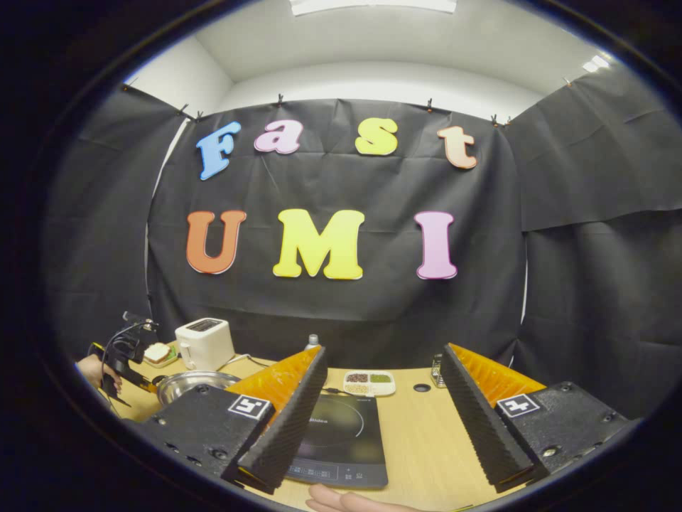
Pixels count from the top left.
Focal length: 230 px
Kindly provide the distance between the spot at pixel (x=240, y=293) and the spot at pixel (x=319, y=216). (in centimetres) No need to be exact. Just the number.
50

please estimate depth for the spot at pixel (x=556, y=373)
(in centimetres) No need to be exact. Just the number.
44

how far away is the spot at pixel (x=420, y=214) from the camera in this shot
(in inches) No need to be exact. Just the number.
35

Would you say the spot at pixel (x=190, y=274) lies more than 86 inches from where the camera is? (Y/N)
N.

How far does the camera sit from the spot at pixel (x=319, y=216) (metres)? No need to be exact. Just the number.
0.95

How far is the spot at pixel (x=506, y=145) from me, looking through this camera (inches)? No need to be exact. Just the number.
33

